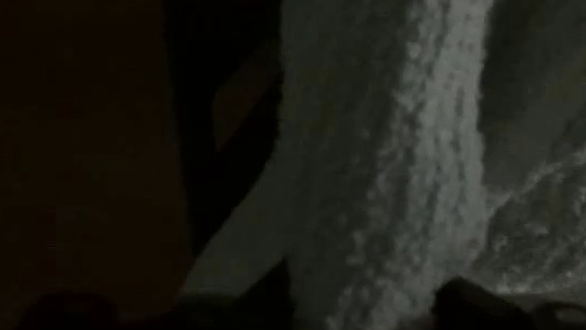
Comparing point (356, 295) with point (183, 250), the nearer to the camera is point (356, 295).
Point (168, 192) sits 38.6 centimeters from the camera.
Comparing point (182, 263) with point (405, 84), the nearer to the camera is point (405, 84).
Point (141, 275) appears at a camera distance of 41.5 centimeters.
From where the picture was taken, point (68, 85) is about 37.3 centimeters away.
Straight-line distance, point (356, 295) to point (141, 275): 30.0 centimeters.
